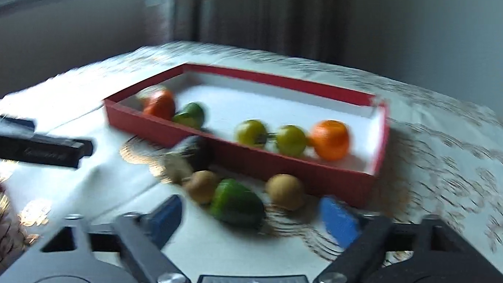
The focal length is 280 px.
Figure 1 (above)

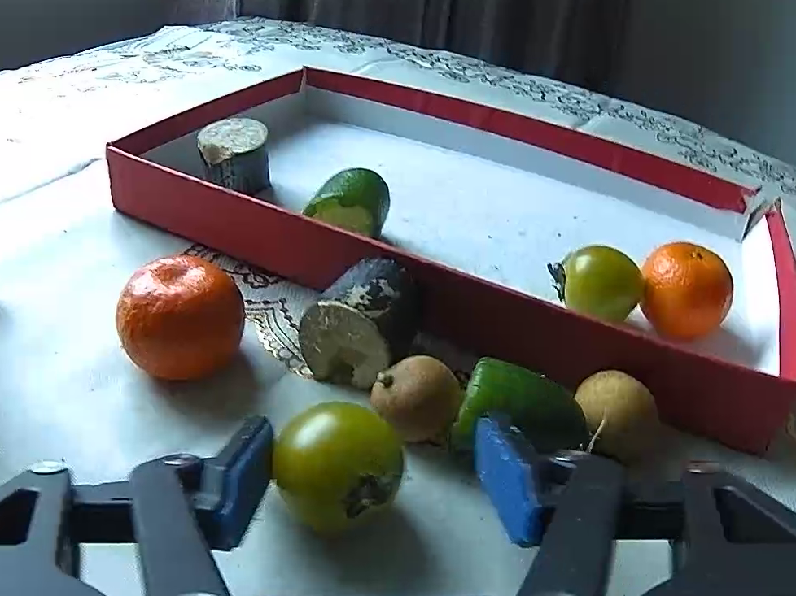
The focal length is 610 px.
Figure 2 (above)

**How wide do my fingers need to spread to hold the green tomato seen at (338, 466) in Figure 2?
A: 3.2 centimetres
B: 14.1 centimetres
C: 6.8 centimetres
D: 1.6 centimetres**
A

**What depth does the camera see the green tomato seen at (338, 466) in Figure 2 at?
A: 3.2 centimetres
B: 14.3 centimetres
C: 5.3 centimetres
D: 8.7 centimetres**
B

